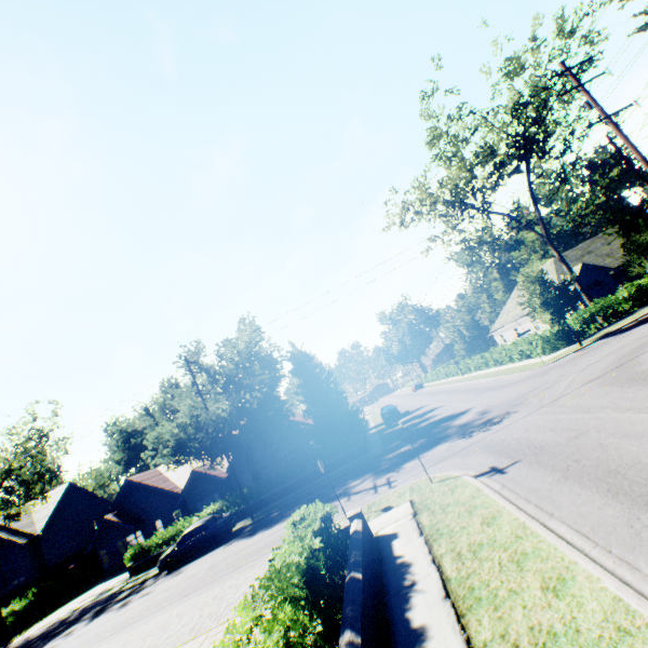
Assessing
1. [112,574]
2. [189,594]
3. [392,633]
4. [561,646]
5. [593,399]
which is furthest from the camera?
[112,574]

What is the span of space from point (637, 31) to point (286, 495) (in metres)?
29.2

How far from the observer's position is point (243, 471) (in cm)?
3542

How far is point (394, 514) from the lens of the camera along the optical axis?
10.5 m

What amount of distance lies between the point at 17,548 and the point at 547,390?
49.7 m

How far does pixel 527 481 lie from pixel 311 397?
69.1 feet

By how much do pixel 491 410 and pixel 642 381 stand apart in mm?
7570

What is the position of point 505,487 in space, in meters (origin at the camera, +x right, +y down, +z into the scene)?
(4.70, 4.24, 8.73)

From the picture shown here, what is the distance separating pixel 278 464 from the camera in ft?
115

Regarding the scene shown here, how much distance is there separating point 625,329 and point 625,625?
22.4 meters

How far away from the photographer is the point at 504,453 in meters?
11.0

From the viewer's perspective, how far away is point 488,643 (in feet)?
14.6

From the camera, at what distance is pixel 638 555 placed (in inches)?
184

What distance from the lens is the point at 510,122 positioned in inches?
1056

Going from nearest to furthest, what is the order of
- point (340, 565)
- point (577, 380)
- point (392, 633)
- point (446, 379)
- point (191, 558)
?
point (392, 633) → point (340, 565) → point (577, 380) → point (191, 558) → point (446, 379)

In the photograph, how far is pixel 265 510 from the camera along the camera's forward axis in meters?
23.6

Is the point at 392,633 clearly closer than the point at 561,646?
No

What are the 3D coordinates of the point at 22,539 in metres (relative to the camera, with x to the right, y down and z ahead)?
(-30.45, 21.83, 35.17)

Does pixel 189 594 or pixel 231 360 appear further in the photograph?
pixel 231 360

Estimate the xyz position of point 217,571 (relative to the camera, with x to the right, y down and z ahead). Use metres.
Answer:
(-4.64, 10.88, 15.02)

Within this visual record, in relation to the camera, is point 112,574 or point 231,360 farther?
point 112,574

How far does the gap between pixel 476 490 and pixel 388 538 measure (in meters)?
2.71

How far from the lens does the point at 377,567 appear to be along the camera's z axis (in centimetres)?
791
